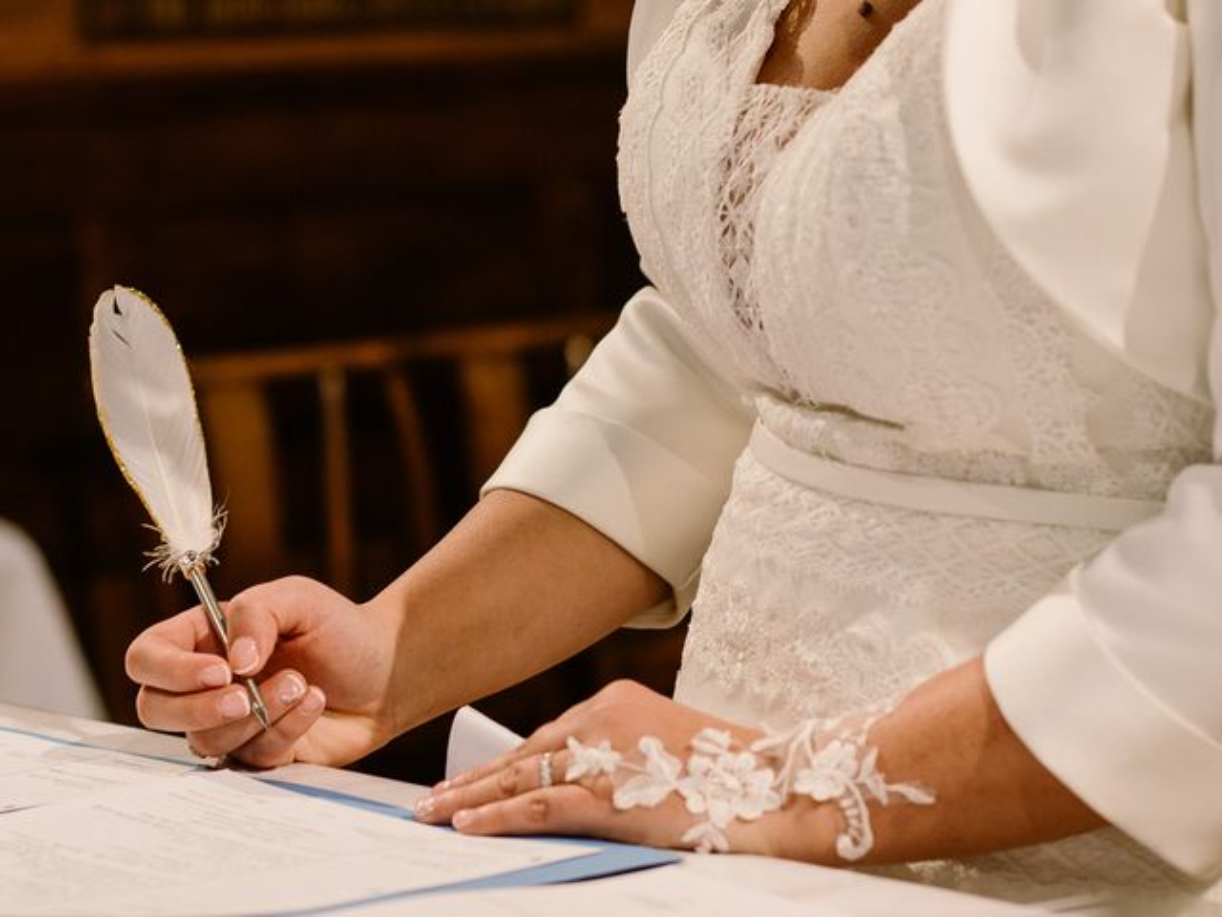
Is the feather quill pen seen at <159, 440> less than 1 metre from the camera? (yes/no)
No
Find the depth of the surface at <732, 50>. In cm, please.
I'd estimate 155.5 centimetres.
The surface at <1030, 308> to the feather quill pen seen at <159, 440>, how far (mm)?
Best guess: 443 millimetres.
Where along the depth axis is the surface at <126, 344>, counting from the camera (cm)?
156.7 centimetres, roughly.
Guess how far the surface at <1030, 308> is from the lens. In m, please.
1.379 metres.
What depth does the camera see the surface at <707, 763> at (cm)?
About 135.2 centimetres.
